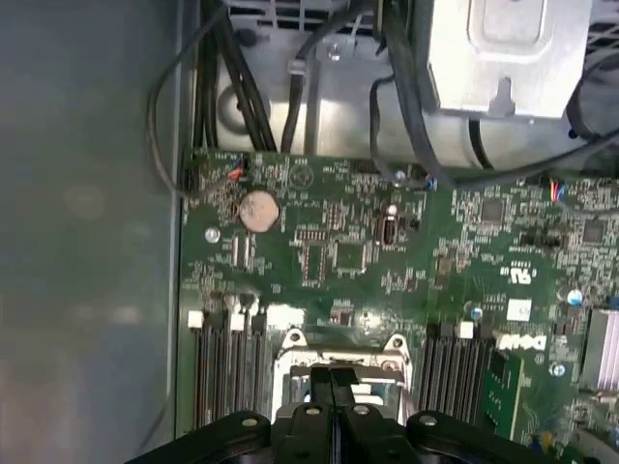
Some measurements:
Q: The point at [78, 277] or the point at [562, 307], which one's closer?
A: point at [78, 277]
Q: What's the distance to the point at [169, 130] from the camera position, in mm?
A: 180
Q: Depth reading at the point at [454, 206], in mm?
A: 205
Q: Tell me the distance between the camera and the point at [379, 188]. Give it in mm.
A: 202
Q: Please report the distance between the lens and the point at [311, 179]. Give it in mm.
A: 201
